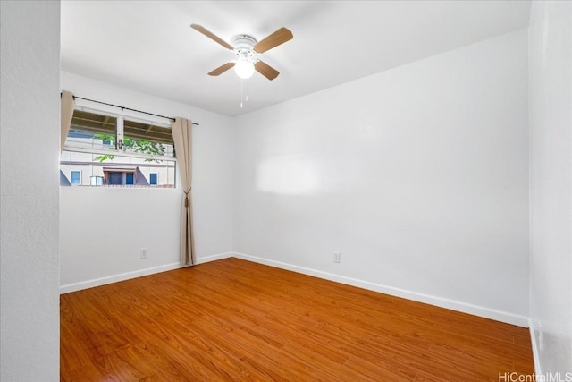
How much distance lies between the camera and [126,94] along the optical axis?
349 cm

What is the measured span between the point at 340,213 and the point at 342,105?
142 centimetres

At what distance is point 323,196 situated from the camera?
354 cm

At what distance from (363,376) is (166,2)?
9.73 feet

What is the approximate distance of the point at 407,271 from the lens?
110 inches

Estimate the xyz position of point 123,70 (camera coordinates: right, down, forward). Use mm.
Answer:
(-1878, -1397, 2951)

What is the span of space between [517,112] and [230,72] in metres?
2.90

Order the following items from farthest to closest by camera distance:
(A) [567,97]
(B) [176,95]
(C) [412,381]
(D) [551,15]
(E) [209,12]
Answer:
(B) [176,95], (E) [209,12], (C) [412,381], (D) [551,15], (A) [567,97]

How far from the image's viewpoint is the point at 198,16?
2.08 m

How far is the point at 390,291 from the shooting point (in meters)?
2.92

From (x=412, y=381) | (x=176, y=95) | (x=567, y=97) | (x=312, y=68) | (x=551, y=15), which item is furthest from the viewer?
(x=176, y=95)

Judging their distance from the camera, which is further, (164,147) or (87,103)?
(164,147)

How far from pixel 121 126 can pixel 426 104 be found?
3.83 metres

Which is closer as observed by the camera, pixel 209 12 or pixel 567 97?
pixel 567 97

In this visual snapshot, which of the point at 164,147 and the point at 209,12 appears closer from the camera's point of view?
the point at 209,12

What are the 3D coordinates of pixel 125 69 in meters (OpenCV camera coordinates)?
(-1.85, -1.40, 2.93)

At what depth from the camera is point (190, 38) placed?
7.74ft

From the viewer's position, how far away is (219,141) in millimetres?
4598

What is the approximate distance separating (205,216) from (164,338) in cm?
247

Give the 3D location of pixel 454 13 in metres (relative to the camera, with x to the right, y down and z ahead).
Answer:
(1.35, -1.42, 2.04)

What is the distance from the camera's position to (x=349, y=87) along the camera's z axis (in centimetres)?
328

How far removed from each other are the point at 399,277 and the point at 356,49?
97.4 inches

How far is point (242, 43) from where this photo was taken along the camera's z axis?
2.32m
